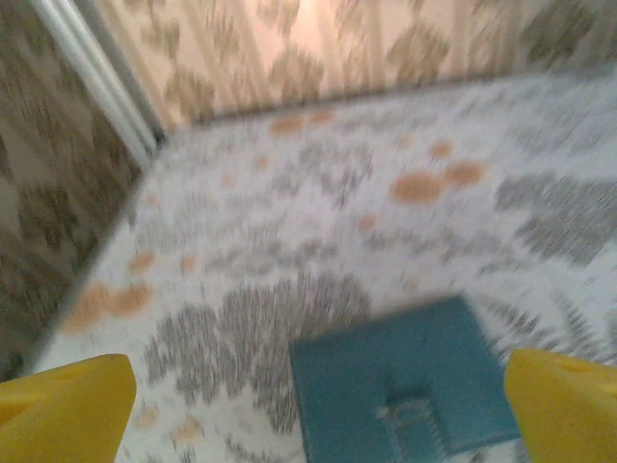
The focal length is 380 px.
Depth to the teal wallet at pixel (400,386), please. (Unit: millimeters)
183 millimeters
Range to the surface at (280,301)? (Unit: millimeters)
259 millimeters
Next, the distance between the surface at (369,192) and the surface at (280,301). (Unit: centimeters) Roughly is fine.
12 centimeters
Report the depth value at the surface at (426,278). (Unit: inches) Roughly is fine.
10 inches
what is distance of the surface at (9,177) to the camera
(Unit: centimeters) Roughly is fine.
33 centimeters
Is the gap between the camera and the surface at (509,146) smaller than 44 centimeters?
yep
